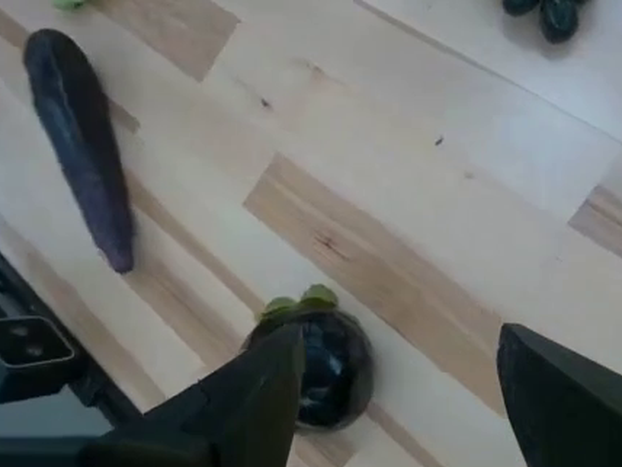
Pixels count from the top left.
**Question:** To list the aubergine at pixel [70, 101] after the dark round fruit at pixel [554, 31] when naming things across the image from one edge to the other, which edge, left or right, do you begin at?
**Answer:** Right.

**Question:** To correct an aim that landed on the aubergine when the dark round fruit at pixel [554, 31] was the target, which way in the image should it move, right or left?
**Answer:** Right.

